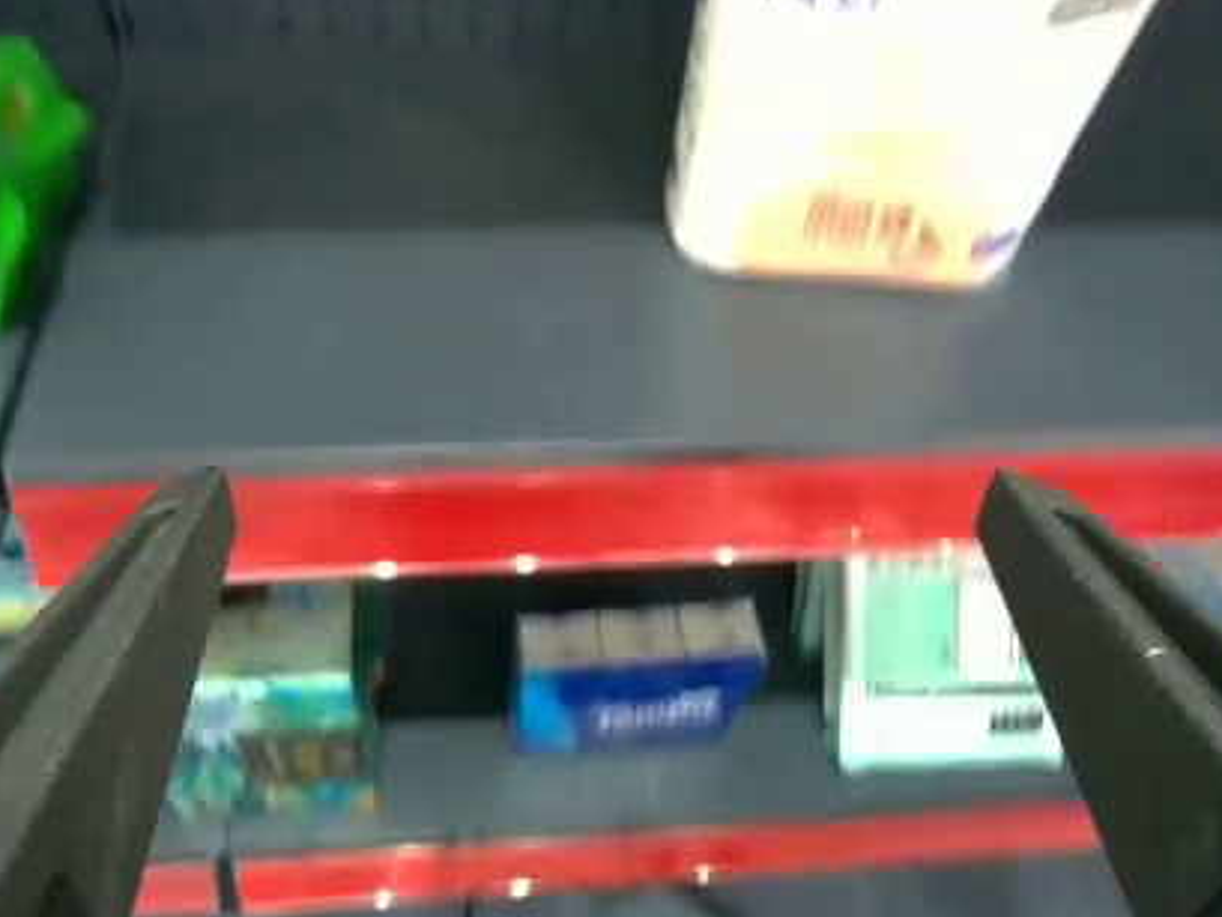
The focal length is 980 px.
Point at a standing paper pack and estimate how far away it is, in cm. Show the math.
Location: (900, 138)
Opposite edges: (676, 138), (1077, 138)
Size in pixels = 1077 − 676 = 401 px
Physical size ≈ 15.2 cm
Distance = focal length × physical size ÷ size in pixels = 980 × 15.2 ÷ 401 = 37.1 cm
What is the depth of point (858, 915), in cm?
106.4
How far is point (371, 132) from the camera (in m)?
0.477
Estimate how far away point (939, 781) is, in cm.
72.0
